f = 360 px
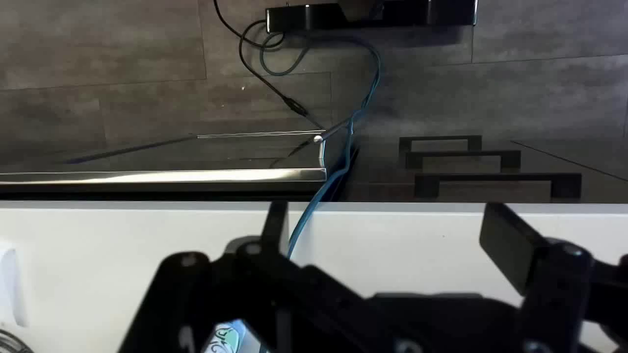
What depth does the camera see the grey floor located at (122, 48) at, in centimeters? roughly 143.1 centimeters
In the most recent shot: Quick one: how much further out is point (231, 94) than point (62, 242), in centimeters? roughly 88.3 centimeters
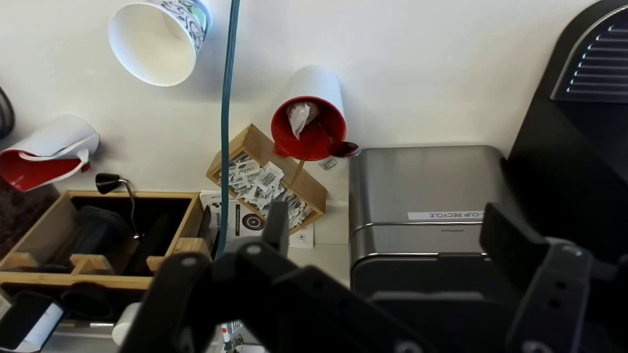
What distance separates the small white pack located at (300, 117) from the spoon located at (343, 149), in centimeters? roughly 6.5 centimeters
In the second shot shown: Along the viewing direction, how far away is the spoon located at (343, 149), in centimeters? roughly 42.6 centimeters
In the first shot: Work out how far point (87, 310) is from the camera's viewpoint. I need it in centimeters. roughly 52.9 centimeters
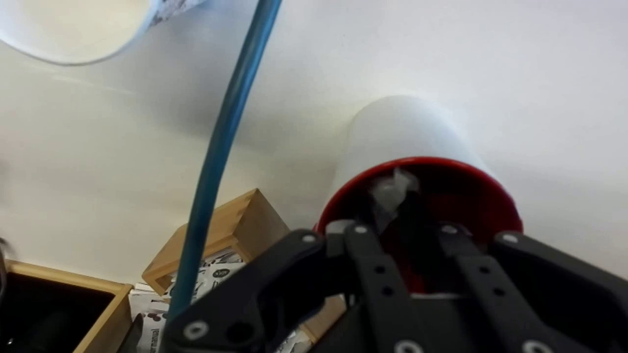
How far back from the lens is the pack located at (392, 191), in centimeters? roughly 16.6 centimeters
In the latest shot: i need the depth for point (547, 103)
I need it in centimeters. roughly 22.7 centimeters
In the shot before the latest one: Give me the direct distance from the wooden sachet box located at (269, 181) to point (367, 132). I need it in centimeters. roughly 16.6 centimeters
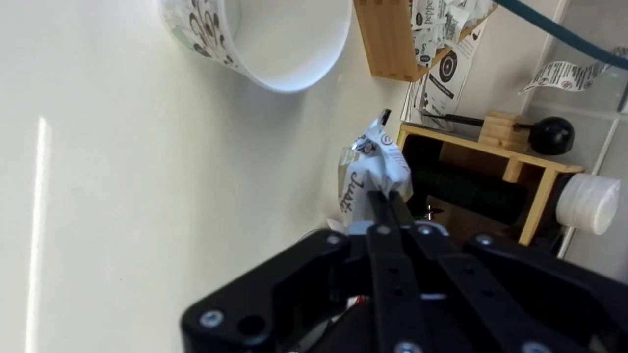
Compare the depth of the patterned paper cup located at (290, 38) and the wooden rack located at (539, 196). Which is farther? the wooden rack
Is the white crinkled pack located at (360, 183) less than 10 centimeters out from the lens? no
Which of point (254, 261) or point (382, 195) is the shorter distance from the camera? point (382, 195)
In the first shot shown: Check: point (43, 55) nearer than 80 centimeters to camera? no
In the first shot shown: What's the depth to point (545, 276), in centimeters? roughly 9.5 centimeters
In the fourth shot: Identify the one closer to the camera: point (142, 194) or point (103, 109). point (103, 109)
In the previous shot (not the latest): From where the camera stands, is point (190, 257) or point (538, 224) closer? point (190, 257)
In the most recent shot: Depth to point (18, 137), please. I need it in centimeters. roughly 21.6 centimeters
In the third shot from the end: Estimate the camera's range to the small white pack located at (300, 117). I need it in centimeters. roughly 43.2 centimeters
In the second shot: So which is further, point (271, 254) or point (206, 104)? point (206, 104)
